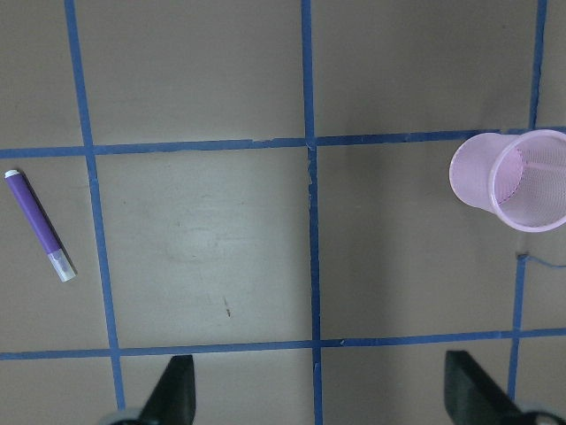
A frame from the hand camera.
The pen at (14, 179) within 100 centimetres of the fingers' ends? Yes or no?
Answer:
Yes.
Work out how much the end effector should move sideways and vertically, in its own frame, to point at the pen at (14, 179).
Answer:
30.6 centimetres left; 6.3 centimetres up.
